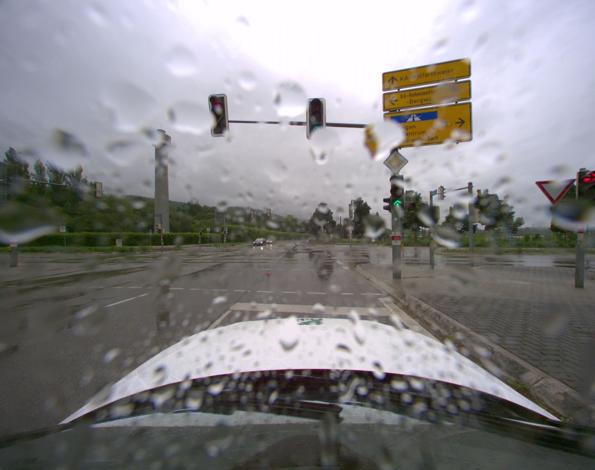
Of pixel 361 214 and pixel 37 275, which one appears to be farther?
pixel 361 214

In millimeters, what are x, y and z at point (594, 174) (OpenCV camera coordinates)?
(7993, -1588, 6078)

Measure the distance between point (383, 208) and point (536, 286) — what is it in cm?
474

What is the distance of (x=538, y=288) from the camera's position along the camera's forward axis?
6186mm

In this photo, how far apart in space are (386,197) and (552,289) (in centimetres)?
509

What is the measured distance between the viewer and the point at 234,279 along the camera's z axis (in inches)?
312

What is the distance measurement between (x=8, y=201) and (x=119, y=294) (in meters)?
14.7

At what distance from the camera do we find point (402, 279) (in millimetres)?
7402

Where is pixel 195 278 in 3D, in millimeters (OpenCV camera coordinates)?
(-3922, 1631, 8205)

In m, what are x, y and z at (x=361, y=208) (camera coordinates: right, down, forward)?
(11.92, -4.86, 44.11)

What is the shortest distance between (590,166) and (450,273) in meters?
4.65

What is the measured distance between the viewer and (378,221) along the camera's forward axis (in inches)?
309

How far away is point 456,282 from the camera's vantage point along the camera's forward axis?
22.5ft

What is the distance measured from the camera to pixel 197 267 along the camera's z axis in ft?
37.0

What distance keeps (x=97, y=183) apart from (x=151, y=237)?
30.0 m

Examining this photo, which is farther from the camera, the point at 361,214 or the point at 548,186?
the point at 361,214

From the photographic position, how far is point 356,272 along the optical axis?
8.84 meters

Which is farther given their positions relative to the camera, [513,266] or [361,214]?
[361,214]

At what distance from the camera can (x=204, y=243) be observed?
175 feet

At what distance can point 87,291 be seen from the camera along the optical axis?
6563 mm

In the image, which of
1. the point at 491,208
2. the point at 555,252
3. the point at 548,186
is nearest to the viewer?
the point at 548,186

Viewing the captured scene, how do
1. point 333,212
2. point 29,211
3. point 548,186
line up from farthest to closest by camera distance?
point 29,211
point 333,212
point 548,186

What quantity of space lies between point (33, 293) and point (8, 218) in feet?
39.2
